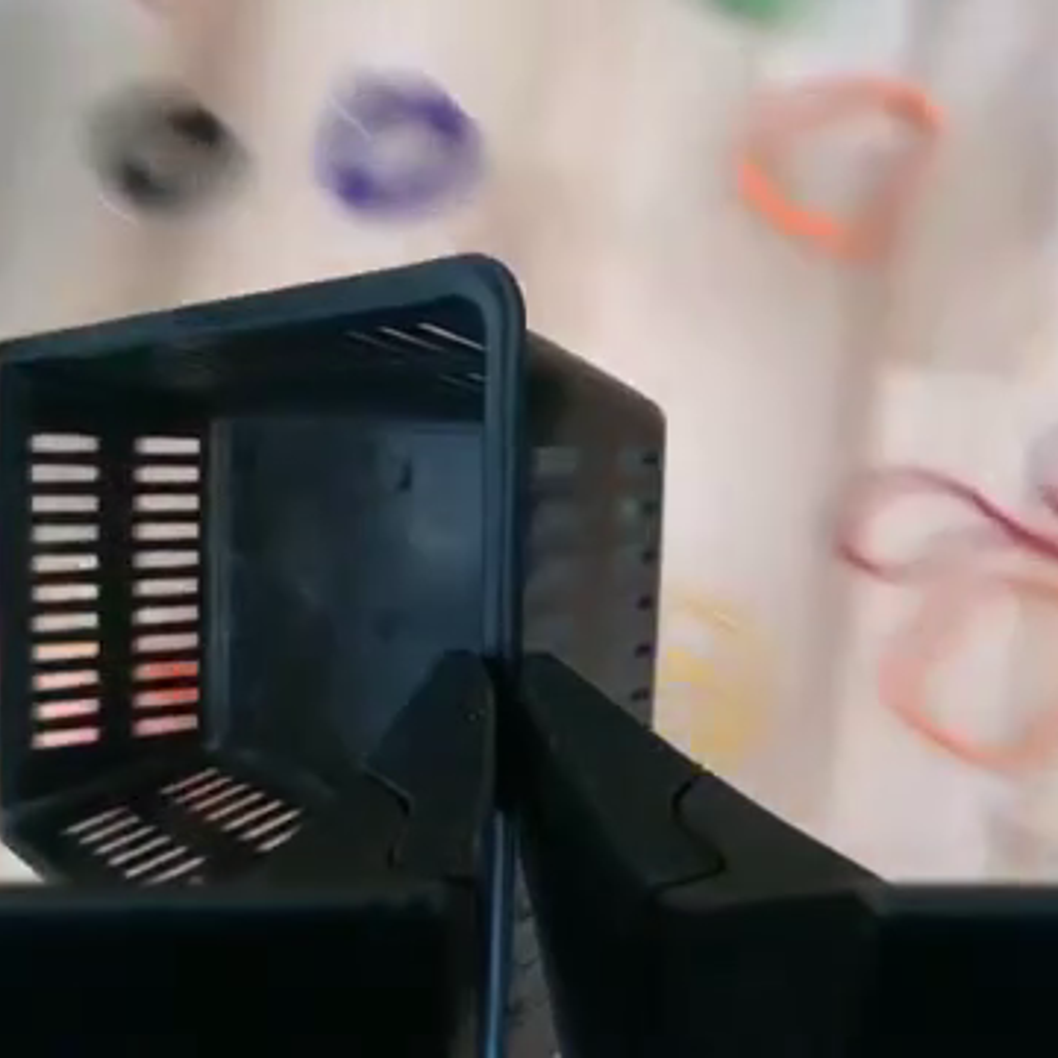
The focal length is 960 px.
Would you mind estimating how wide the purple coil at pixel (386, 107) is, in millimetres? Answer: 61 millimetres
